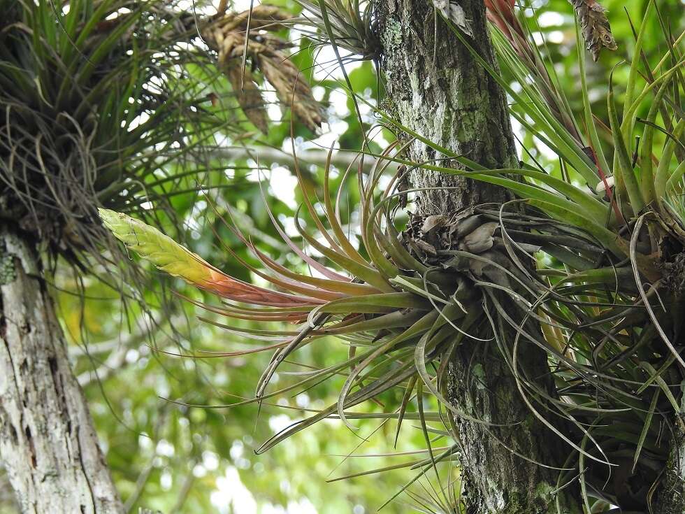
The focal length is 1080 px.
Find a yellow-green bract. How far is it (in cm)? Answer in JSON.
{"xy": [156, 247], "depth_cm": 97.0}
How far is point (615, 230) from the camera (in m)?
0.985
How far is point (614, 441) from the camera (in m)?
1.046
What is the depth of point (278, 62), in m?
1.429
